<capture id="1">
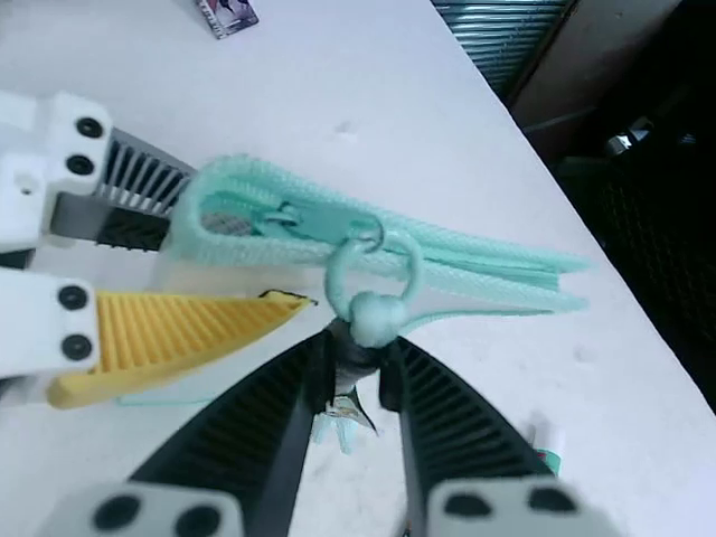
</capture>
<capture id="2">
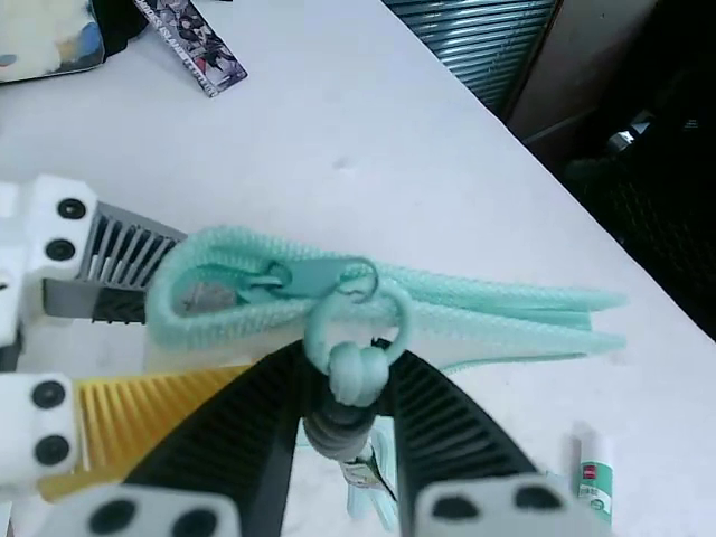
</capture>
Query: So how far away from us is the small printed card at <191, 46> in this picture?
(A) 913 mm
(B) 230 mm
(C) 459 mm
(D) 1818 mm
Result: (C) 459 mm
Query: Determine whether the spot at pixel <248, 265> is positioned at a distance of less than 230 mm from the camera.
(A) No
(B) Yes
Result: (B) Yes
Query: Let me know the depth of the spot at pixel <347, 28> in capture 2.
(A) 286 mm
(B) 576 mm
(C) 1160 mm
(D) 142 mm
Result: (B) 576 mm
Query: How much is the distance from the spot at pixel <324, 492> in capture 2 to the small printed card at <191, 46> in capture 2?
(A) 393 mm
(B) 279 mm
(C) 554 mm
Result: (A) 393 mm
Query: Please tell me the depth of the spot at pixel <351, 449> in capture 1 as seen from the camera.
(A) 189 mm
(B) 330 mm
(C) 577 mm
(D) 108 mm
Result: (B) 330 mm
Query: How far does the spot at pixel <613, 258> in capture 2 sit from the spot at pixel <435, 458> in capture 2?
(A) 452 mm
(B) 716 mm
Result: (A) 452 mm
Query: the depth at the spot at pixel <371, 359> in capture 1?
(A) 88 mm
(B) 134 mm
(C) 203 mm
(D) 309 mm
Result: (B) 134 mm
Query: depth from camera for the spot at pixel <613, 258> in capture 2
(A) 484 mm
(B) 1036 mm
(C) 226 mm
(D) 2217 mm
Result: (A) 484 mm
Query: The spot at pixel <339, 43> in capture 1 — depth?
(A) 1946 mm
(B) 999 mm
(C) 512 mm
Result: (C) 512 mm
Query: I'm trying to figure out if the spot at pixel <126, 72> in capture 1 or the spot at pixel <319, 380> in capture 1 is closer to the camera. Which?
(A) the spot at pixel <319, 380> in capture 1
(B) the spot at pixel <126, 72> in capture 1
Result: (A) the spot at pixel <319, 380> in capture 1
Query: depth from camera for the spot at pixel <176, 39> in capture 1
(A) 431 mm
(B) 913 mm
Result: (A) 431 mm
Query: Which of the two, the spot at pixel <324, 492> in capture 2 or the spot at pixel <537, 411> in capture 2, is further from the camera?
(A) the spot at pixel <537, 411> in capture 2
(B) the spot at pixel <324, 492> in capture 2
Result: (A) the spot at pixel <537, 411> in capture 2
